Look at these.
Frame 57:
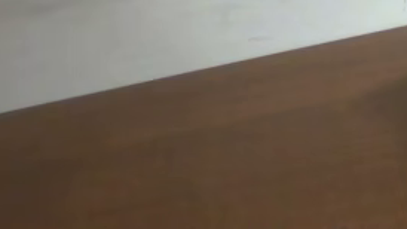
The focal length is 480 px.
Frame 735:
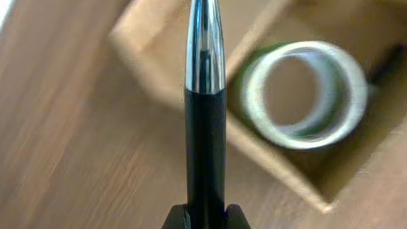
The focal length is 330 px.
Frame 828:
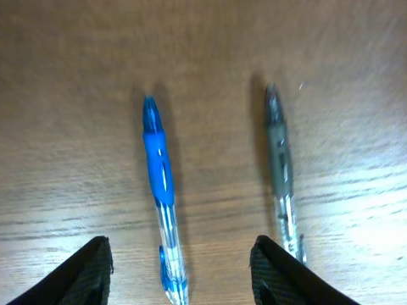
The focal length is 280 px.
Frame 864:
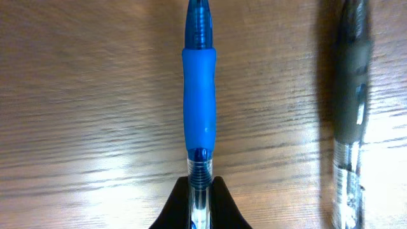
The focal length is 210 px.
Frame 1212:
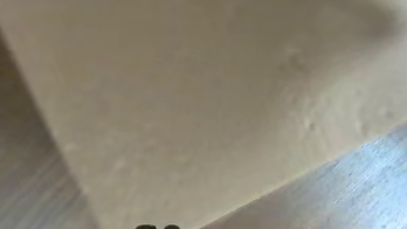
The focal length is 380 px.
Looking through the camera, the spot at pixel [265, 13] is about 16.4 cm away.
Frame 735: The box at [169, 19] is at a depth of 36.3 cm.
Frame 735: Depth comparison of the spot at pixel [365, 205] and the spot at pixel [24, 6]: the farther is the spot at pixel [24, 6].
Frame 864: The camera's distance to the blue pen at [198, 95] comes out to 7.4 cm.
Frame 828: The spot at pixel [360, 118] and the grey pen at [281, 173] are 4.7 cm apart.
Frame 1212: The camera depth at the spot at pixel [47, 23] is 13.8 cm.
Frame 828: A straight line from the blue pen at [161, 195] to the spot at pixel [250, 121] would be 5.9 cm long.
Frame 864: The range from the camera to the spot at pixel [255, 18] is 7.4 cm.
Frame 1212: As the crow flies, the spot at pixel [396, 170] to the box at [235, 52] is 26.8 cm.
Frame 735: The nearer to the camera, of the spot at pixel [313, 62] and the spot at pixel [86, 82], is the spot at pixel [313, 62].
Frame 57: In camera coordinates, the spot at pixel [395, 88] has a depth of 46.4 cm.
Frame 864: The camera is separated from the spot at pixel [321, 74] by 8.2 cm.
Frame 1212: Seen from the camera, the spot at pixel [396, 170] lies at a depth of 36.4 cm.
